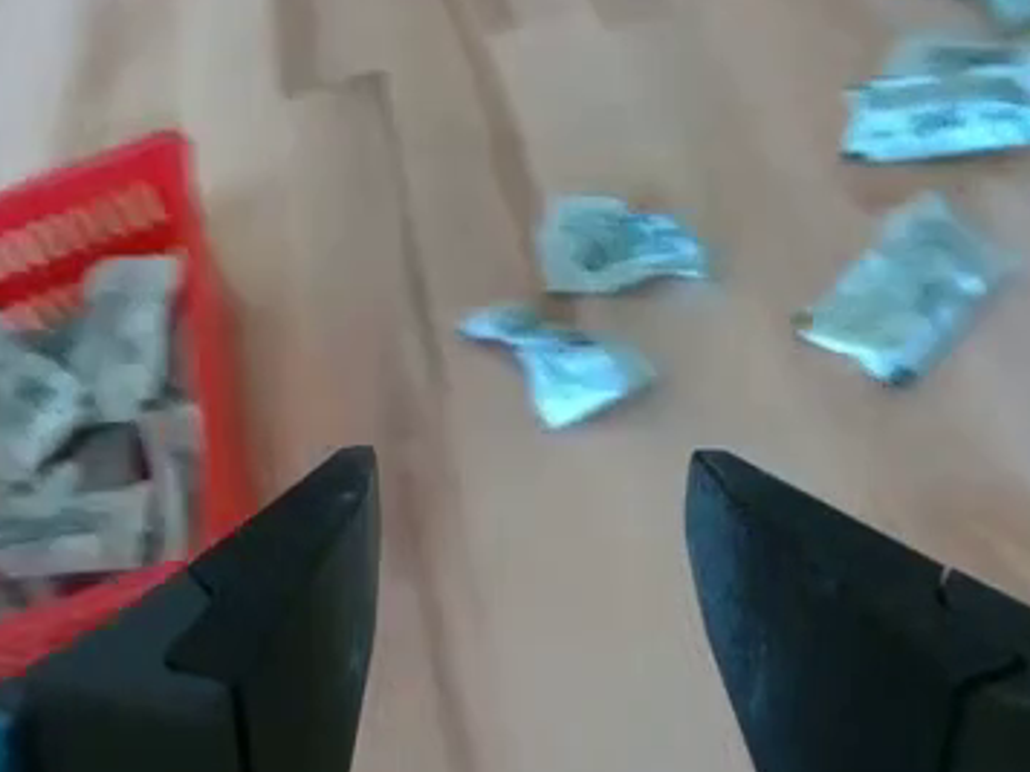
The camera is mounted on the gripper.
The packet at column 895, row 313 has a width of 32 millimetres.
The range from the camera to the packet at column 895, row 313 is 245 millimetres.
